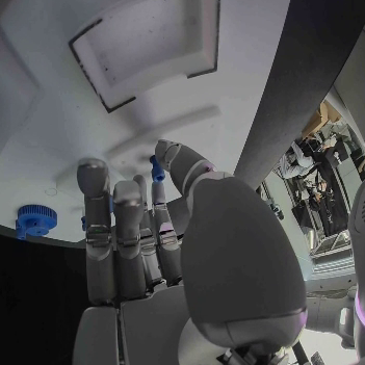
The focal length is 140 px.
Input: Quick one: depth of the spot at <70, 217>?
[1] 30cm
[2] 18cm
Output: 2
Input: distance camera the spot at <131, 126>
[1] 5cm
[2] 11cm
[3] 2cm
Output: 2
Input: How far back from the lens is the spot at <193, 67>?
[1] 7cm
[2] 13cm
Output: 1
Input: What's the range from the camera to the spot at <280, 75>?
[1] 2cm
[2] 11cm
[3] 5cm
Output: 2
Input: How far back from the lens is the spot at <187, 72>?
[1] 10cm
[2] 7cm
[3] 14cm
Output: 2
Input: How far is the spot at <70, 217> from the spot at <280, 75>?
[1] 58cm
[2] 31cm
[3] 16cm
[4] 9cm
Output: 2
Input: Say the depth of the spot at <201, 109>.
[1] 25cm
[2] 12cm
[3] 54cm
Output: 2
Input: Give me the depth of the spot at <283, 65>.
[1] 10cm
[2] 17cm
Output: 1
